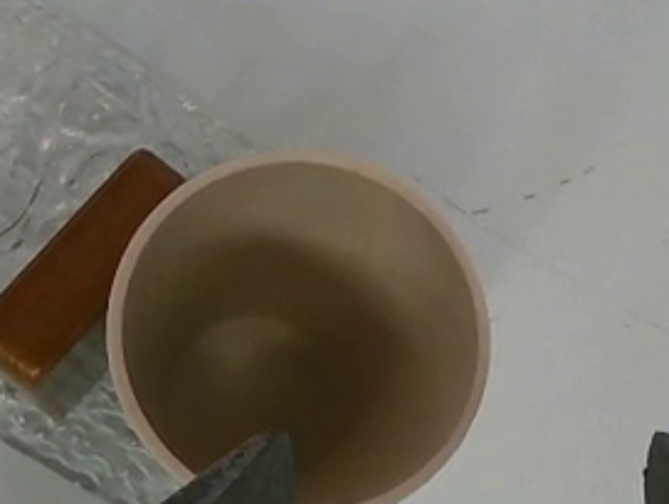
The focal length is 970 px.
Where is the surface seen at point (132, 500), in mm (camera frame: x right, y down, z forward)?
(-60, 74, 293)

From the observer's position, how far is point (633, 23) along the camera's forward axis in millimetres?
372

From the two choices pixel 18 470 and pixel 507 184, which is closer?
pixel 18 470

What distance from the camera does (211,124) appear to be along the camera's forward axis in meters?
0.333

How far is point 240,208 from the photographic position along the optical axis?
22.8 cm

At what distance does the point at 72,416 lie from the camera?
296 millimetres

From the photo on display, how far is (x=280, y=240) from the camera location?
25.3cm

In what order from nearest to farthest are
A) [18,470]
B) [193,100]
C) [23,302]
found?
[23,302] < [18,470] < [193,100]

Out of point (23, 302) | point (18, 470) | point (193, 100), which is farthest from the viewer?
point (193, 100)

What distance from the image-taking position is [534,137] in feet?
1.154

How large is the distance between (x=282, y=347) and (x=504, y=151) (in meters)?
0.109

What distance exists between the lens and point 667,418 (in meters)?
0.330

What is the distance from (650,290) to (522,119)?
78mm

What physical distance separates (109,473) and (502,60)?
19.8 cm

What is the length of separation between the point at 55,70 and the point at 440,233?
6.47 inches

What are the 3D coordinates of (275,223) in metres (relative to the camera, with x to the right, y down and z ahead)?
(-0.014, -0.007, 0.243)

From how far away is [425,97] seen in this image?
1.144 feet

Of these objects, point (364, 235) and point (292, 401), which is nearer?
point (364, 235)

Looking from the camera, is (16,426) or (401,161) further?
(401,161)

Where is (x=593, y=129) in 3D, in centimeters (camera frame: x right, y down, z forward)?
(9.7, -4.6, 35.7)

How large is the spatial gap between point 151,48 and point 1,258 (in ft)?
0.280

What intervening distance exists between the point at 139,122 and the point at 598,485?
0.195 m

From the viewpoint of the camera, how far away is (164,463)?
0.599 feet
